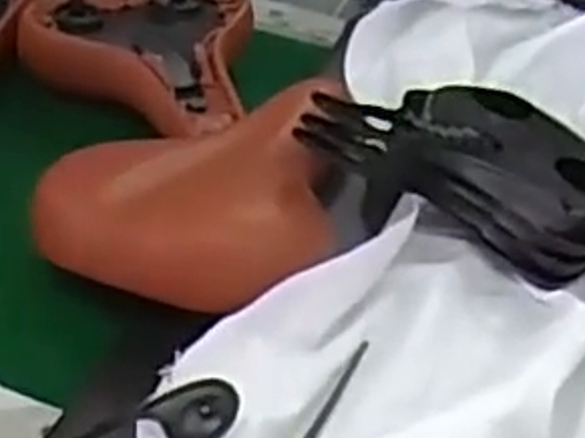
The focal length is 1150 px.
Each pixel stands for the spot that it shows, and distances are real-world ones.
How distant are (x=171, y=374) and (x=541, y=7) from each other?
0.652 m

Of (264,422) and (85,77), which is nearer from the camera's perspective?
(264,422)

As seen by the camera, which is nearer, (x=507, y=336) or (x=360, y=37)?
(x=507, y=336)

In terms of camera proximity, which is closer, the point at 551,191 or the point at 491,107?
the point at 551,191

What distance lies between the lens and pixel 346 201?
0.790 m

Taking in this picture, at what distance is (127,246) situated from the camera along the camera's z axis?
65.8cm

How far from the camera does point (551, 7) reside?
1098 mm

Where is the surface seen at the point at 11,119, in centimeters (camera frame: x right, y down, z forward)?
(-22.3, -7.9, 89.4)

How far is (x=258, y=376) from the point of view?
612 mm

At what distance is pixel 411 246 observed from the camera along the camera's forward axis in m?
0.735

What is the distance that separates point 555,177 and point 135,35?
38.2cm

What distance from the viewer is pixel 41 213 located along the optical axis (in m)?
0.694

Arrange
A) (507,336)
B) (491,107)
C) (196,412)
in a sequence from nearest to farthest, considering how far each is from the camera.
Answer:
(196,412) < (507,336) < (491,107)

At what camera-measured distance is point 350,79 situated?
2.990 ft

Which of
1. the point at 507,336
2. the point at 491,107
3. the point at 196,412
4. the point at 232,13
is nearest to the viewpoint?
the point at 196,412

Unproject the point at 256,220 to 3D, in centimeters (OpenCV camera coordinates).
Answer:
(-2.1, 0.0, 66.5)

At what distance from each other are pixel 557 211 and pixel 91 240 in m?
0.286

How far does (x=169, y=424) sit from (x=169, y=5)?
498 millimetres

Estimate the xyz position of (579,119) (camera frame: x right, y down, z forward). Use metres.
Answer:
(0.222, -0.078, 0.901)

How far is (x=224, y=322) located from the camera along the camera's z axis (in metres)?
0.617

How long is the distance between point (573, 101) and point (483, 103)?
13.4cm

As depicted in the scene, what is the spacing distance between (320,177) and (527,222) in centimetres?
13.8

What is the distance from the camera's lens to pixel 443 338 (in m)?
0.673
